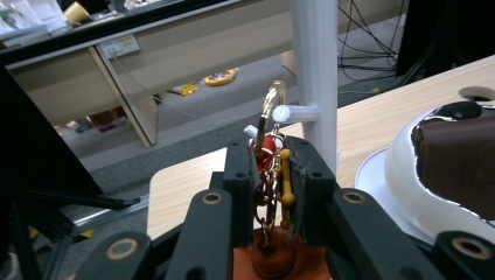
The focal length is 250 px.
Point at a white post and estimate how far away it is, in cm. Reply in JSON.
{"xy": [313, 13], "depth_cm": 10.6}
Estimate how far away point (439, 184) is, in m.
0.202
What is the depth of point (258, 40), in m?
1.534
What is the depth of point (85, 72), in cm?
132.8
